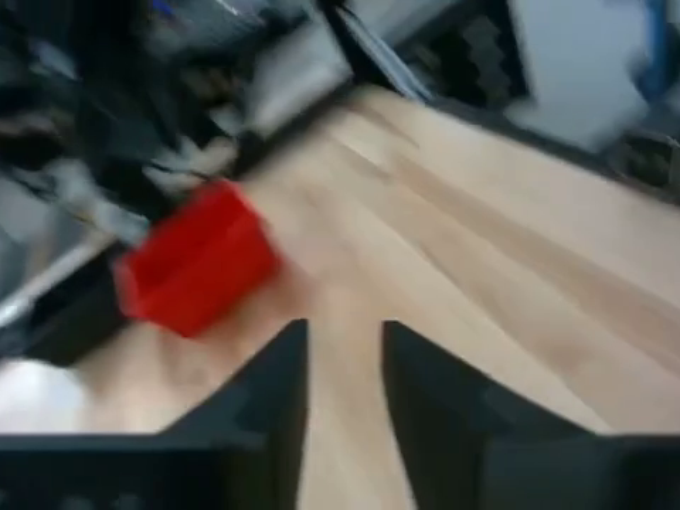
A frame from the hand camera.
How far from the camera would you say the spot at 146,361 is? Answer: 44.7 cm
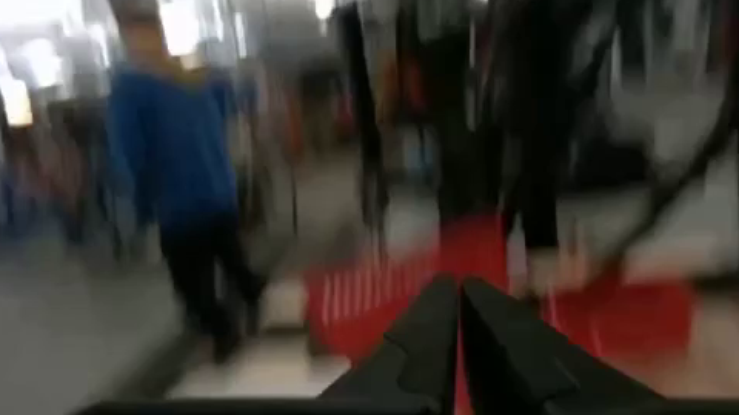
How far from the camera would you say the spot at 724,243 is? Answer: 69.4 cm
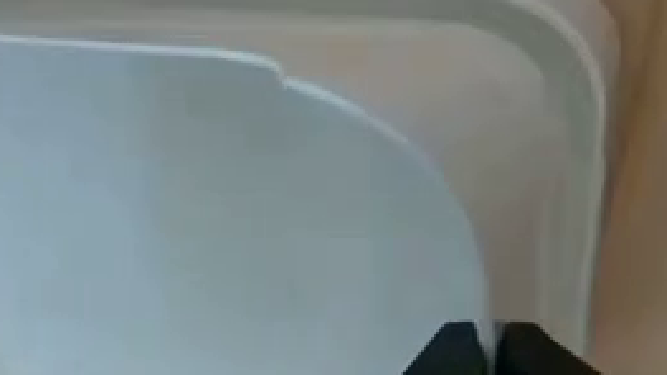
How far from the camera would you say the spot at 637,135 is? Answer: 24.4 cm
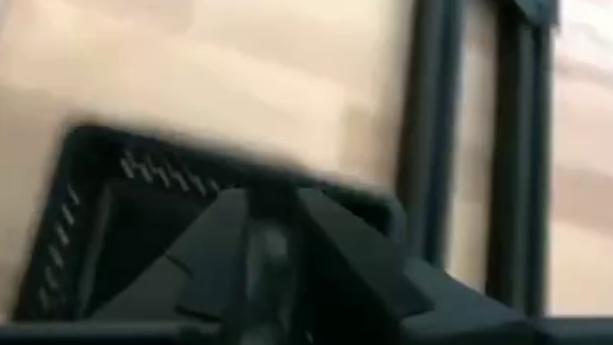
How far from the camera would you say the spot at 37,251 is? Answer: 16.0 cm
